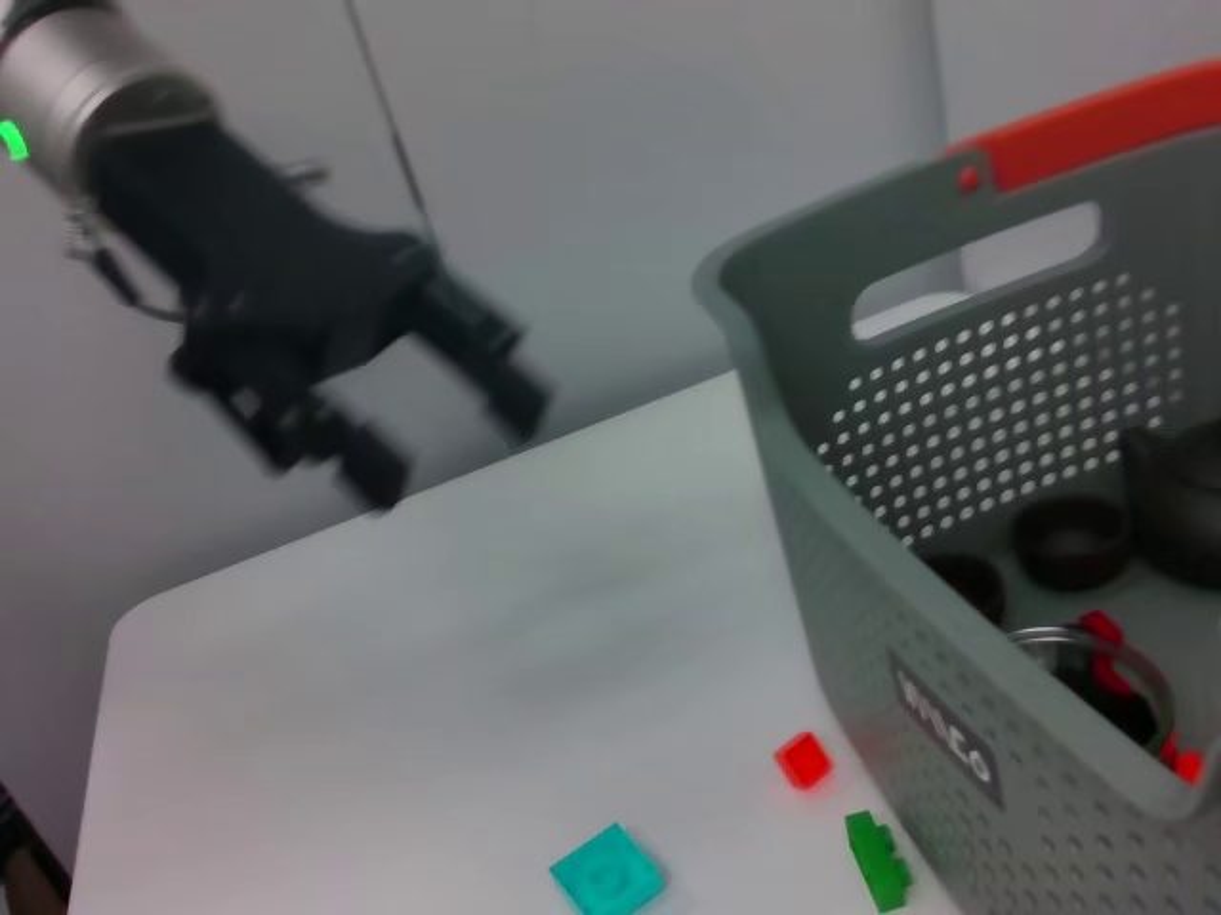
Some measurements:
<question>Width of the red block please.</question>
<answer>1.8 cm.</answer>
